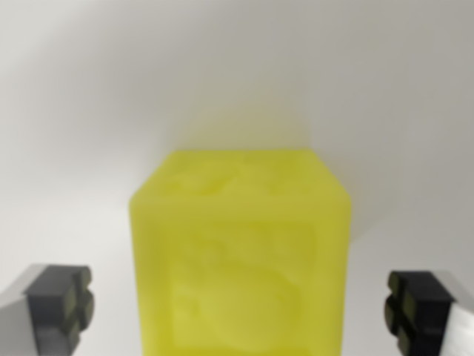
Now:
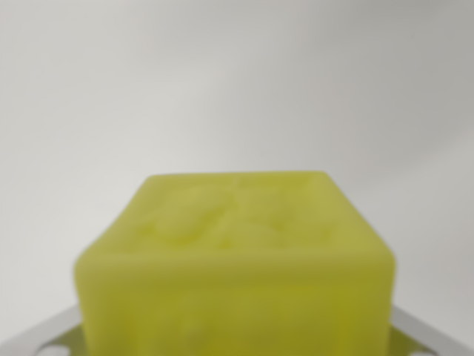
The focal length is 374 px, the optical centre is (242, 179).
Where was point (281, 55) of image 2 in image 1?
[329, 40]
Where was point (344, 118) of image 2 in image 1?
[462, 179]
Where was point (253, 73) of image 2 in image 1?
[263, 83]
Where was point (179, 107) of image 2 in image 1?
[99, 158]
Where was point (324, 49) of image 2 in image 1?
[428, 26]
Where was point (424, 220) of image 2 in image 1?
out of view
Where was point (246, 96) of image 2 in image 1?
[248, 133]
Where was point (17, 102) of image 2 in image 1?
out of view
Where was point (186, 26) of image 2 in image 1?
out of view
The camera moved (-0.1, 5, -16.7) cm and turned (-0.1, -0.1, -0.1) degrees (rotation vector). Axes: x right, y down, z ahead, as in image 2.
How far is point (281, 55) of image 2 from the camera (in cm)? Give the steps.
Same point in image 1: (329, 40)
Lens distortion: small
With the camera's turn undone = (329, 40) rotated by (0.1, 0.1, 0.1) degrees = (330, 39)
Shift in x = 330 - 281 = 49 px
Pixels from centre = 330 - 242 = 88 px
Depth = (focal length × move right - pixels from centre × move ahead) / shift = (374 × (-0.1) - 88 × (-16.7)) / 49 = (-37.4 - (-1469.6)) / 49 = 1432.2 / 49 = 29.2 cm
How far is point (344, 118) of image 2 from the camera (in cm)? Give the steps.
Same point in image 1: (462, 179)
Lens distortion: small
With the camera's turn undone = (462, 179) rotated by (0.1, 0.1, 0.1) degrees = (463, 179)
Shift in x = 463 - 344 = 119 px
Pixels from centre = 463 - 242 = 221 px
Depth = (focal length × move right - pixels from centre × move ahead) / shift = (374 × (-0.1) - 221 × (-16.7)) / 119 = (-37.4 - (-3690.7)) / 119 = 3653.3 / 119 = 30.7 cm
